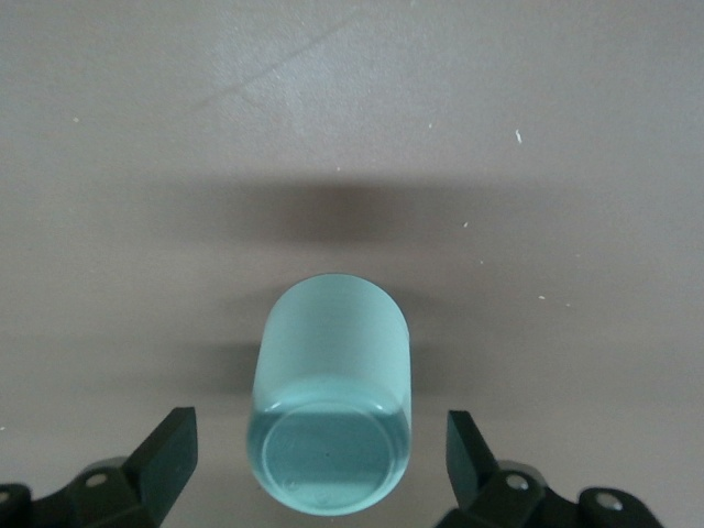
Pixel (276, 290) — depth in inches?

8.2

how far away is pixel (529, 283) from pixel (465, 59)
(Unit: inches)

4.2

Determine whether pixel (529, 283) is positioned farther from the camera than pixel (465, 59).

Yes.

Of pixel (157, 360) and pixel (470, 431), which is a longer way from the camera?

pixel (157, 360)

